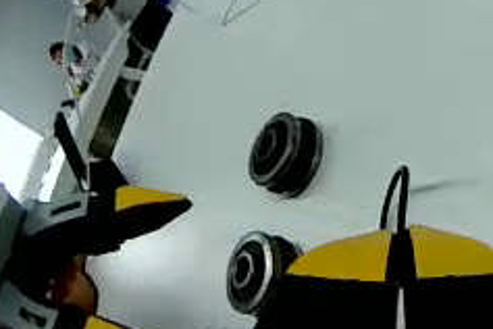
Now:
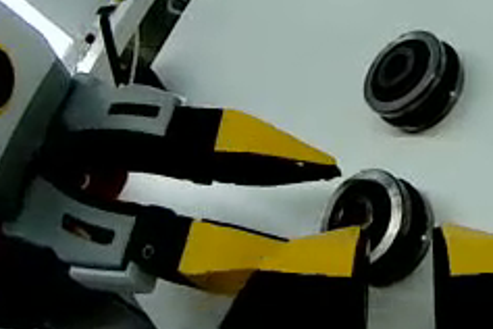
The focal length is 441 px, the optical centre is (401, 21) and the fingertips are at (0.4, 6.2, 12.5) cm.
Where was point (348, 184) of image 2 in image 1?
[241, 244]
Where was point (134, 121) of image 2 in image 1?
[67, 214]
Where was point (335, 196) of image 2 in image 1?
[233, 254]
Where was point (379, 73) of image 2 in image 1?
[256, 151]
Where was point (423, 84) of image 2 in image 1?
[285, 156]
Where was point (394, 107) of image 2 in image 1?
[267, 178]
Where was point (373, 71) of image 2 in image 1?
[253, 150]
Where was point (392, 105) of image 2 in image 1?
[265, 177]
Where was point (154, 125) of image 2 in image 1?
[80, 212]
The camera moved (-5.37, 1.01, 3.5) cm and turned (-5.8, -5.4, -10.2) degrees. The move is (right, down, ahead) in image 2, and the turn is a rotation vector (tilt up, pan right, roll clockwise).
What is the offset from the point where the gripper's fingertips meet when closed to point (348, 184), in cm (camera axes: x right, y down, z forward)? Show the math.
In image 1: (241, 244)
Lens distortion: too large to triangulate
Estimated depth ≈ 16.2 cm
Right of the camera ≈ -2.0 cm
Down from the camera ≈ 6.3 cm
From the fingertips = (right, down, depth) - fingertips = (-2.0, 6.3, 16.2) - (0.4, 6.2, 12.5) = (-2.4, 0.1, 3.7) cm
Between the fingers? no
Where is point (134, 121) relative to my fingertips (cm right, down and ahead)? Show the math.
In image 1: (67, 214)
Lens distortion: too large to triangulate
Estimated depth ≈ 15.0 cm
Right of the camera ≈ -10.7 cm
Down from the camera ≈ 4.0 cm
From the fingertips = (right, down, depth) - fingertips = (-10.7, 4.0, 15.0) - (0.4, 6.2, 12.5) = (-11.1, -2.2, 2.5) cm
Between the fingers? no
